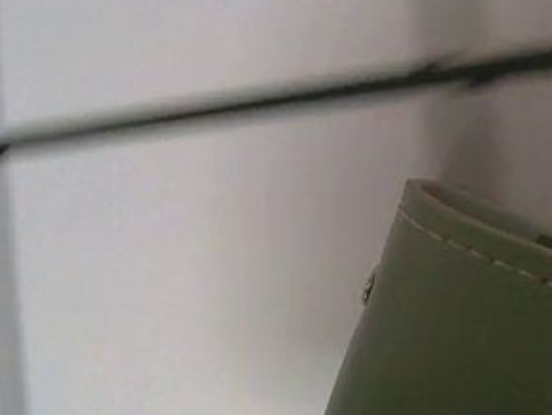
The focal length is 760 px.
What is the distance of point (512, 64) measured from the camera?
0.10m

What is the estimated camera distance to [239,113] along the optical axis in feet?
0.40

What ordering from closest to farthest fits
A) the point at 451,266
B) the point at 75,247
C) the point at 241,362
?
the point at 451,266
the point at 241,362
the point at 75,247

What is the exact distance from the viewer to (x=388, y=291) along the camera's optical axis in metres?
0.10

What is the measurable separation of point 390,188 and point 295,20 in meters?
0.03

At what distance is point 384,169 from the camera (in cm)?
10.8

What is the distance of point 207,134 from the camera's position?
12.6 cm

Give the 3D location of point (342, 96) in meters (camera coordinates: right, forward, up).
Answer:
(0.010, 0.111, 0.016)

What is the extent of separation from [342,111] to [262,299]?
3.3cm

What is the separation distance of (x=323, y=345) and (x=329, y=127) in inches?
1.30

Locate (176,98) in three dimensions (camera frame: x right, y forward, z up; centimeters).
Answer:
(-1.6, 12.9, 1.8)

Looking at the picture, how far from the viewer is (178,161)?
0.425 ft

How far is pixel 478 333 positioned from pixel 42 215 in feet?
0.29

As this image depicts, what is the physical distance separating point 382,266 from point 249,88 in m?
0.04

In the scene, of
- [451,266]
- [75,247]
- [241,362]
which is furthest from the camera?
[75,247]

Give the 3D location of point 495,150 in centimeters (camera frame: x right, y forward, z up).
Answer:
(2.9, 9.8, 0.8)

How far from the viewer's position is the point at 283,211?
0.12 meters

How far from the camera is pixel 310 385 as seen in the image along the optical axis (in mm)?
117

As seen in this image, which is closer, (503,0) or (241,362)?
(503,0)

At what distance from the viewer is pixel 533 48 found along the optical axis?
0.09 m

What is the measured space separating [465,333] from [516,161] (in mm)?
24
